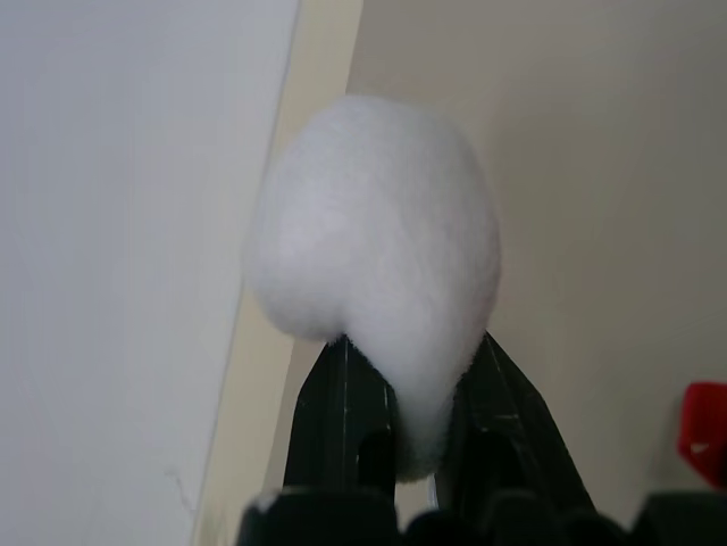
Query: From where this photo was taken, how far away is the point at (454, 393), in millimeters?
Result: That's 64 millimeters.
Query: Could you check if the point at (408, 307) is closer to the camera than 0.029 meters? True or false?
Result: false
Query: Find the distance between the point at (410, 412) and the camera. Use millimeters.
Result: It's 63 millimeters away.
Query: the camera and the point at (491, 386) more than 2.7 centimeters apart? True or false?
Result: true
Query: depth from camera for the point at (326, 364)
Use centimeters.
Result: That's 6.8 centimeters.
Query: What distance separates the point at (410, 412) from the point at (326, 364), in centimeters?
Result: Somewhere around 1.4 centimeters.
